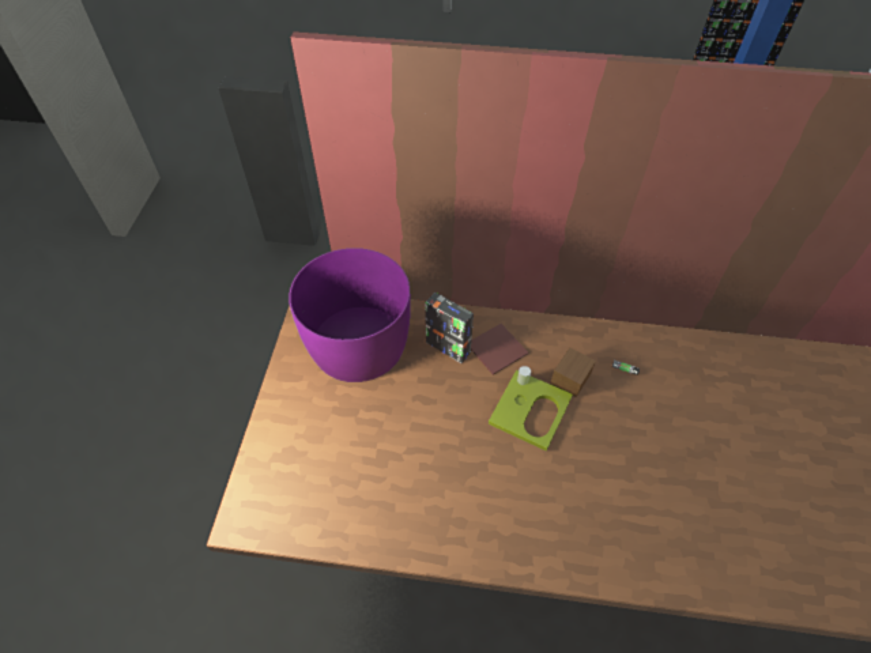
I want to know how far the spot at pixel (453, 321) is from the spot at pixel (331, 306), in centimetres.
about 28.6 cm
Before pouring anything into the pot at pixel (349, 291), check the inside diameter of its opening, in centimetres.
about 21.0 cm
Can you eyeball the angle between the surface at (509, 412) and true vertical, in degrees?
about 90°
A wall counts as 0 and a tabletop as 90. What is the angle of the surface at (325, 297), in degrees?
about 8°
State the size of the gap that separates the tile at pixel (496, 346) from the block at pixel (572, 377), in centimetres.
about 6.8 cm
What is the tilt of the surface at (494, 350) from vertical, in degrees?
about 90°
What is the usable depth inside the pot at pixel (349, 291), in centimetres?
about 15.7 cm
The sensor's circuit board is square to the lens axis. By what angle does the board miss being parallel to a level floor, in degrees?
about 37°
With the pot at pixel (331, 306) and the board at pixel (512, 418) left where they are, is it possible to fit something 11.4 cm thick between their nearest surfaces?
yes
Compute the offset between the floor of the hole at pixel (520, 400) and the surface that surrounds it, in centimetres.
about 0.5 cm
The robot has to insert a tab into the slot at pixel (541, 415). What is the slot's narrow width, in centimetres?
about 4.8 cm
